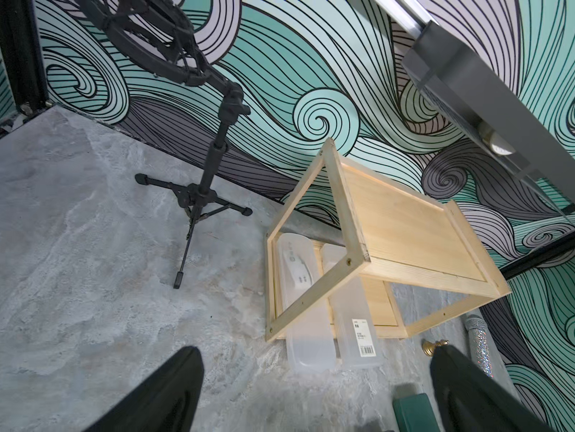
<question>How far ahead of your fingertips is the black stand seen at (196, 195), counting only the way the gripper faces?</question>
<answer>0.262 metres</answer>
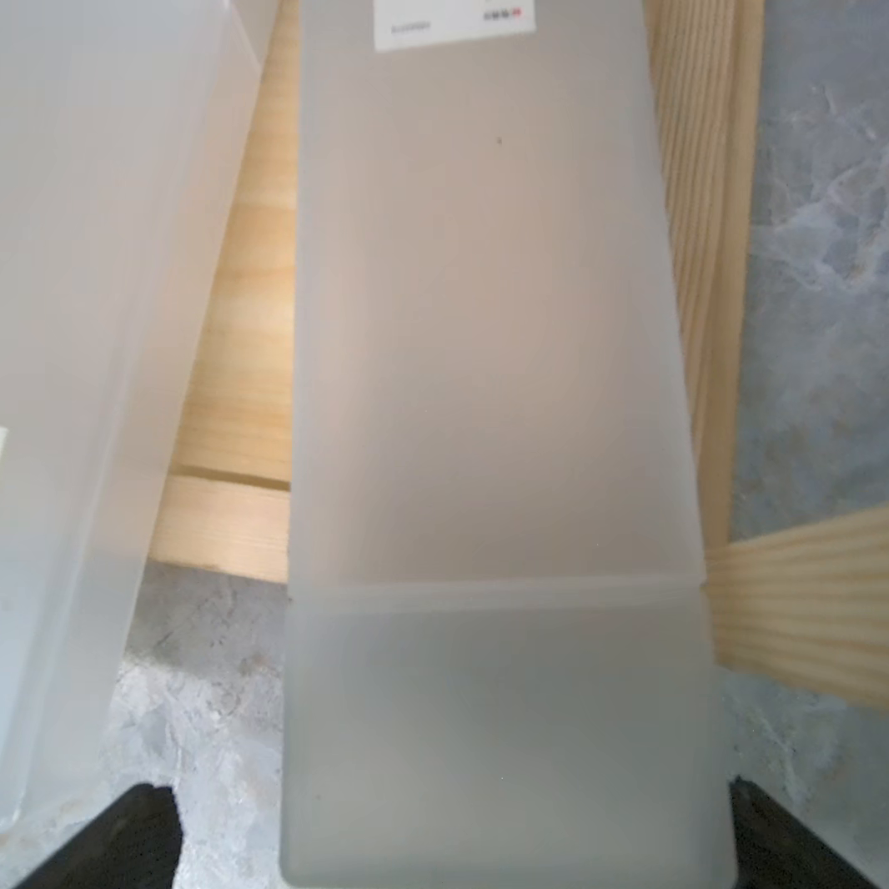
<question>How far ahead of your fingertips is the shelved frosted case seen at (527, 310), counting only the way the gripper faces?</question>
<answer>0.050 metres</answer>
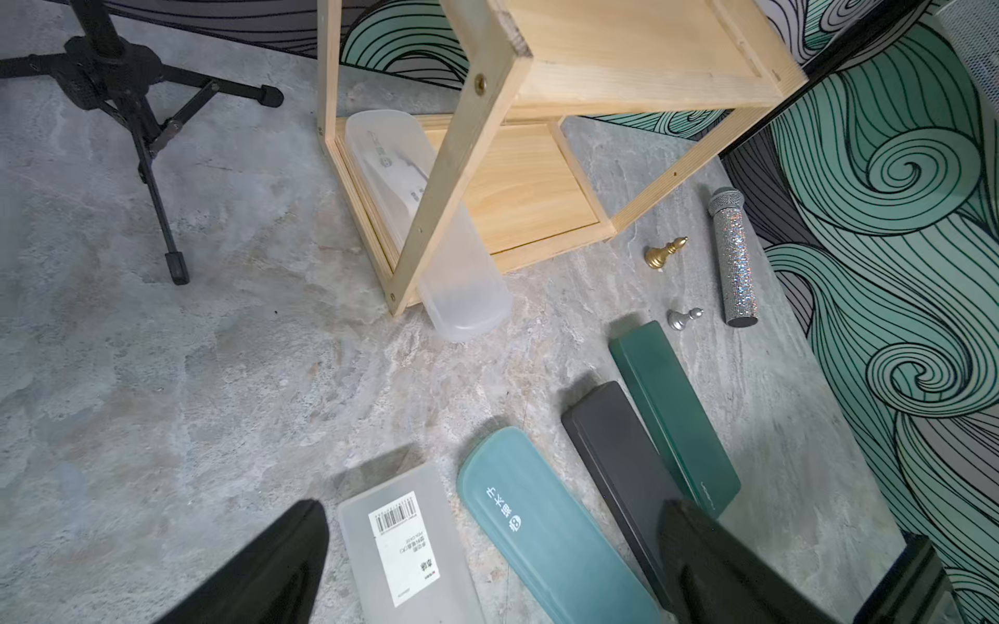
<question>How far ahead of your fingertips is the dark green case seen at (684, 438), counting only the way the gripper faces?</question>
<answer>0.217 metres</answer>
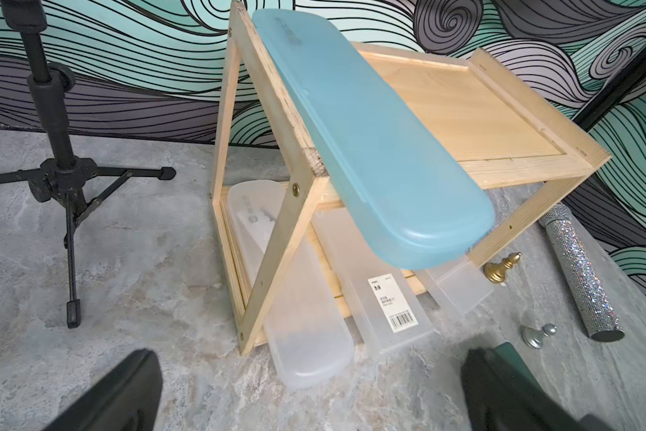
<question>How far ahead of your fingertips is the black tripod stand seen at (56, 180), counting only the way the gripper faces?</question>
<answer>0.190 metres</answer>
